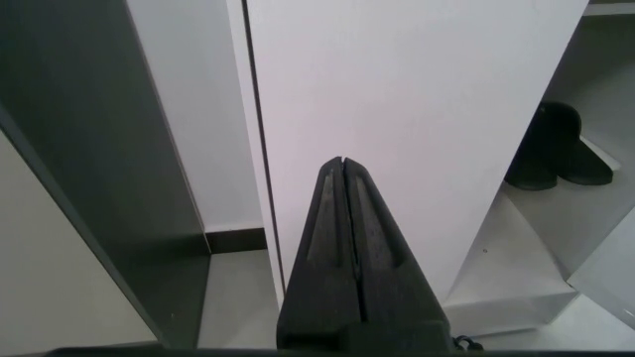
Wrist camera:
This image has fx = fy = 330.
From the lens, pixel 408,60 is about 225 mm away.
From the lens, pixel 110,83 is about 348 mm away.
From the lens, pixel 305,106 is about 241 mm away.
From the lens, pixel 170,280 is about 461 mm away.
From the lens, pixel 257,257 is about 677 mm away.
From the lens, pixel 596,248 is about 443 mm away.
